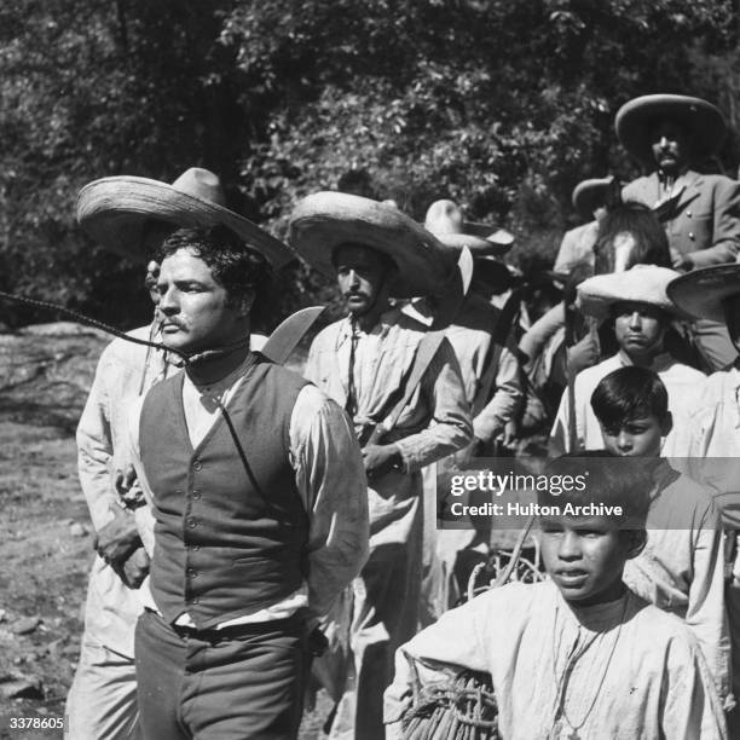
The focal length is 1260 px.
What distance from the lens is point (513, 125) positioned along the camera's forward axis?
10531 mm

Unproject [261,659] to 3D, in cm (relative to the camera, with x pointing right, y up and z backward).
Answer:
(-26, -69, -299)

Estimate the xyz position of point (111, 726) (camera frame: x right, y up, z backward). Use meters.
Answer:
(-0.81, -1.12, -3.96)

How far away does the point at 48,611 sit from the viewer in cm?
669

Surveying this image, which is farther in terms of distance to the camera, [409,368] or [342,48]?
[342,48]

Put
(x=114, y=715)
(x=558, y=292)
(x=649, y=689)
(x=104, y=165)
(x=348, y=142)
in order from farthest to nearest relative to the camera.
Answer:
(x=104, y=165), (x=348, y=142), (x=558, y=292), (x=114, y=715), (x=649, y=689)

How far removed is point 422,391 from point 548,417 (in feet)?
8.39

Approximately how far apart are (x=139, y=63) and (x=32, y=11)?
1.15 meters

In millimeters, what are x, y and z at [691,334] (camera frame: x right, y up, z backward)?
(1457, 162, -5723)

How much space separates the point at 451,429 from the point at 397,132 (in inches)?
229

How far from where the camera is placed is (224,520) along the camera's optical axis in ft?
9.87

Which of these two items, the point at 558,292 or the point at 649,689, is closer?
the point at 649,689

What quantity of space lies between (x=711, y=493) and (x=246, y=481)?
5.53 ft

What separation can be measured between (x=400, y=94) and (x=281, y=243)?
6.70m

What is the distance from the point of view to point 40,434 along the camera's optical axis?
1048 centimetres

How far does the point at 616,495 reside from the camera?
11.2 ft

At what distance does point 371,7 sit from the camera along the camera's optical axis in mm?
10680

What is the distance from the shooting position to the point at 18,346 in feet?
42.2

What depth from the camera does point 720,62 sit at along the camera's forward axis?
14375 mm

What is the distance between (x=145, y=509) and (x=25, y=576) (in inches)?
160

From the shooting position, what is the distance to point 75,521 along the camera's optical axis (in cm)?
827

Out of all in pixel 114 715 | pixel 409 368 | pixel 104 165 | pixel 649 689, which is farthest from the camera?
pixel 104 165

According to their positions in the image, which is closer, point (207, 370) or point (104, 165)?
point (207, 370)
